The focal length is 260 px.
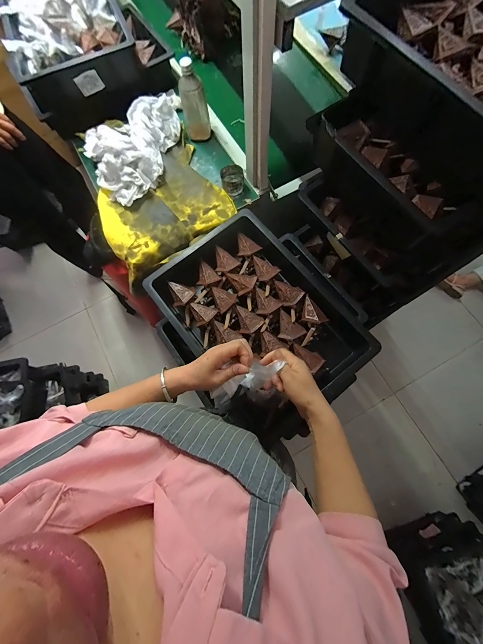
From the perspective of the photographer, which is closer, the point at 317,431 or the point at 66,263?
the point at 317,431

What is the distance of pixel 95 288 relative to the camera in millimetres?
1464

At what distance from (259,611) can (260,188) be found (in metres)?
0.807

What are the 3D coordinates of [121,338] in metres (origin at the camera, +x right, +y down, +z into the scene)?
(-0.655, 0.089, 1.422)

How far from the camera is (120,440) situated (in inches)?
10.25

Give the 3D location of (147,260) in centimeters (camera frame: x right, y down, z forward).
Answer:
(-26.0, -17.0, 71.6)

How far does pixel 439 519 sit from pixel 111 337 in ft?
5.609

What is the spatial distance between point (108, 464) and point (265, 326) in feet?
1.382

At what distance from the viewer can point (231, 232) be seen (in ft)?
2.088

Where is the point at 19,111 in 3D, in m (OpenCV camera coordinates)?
(-1.160, -1.098, 1.361)

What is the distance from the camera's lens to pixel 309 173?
0.819m

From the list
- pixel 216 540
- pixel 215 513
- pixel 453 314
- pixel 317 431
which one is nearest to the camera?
pixel 216 540

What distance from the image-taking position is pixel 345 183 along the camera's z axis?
2.148 ft

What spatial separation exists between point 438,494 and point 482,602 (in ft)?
1.043

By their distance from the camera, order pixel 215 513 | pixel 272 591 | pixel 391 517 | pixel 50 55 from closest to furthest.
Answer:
pixel 272 591
pixel 215 513
pixel 50 55
pixel 391 517

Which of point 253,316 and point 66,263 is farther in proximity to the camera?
point 66,263

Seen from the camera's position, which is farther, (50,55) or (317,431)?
(50,55)

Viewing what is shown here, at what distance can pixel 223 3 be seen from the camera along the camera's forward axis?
83.9cm

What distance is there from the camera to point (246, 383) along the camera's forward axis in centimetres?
47.1

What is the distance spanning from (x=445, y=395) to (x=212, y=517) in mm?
1665

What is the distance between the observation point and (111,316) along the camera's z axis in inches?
56.73

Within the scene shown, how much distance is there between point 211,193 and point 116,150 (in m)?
0.261

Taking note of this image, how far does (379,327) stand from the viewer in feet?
4.487
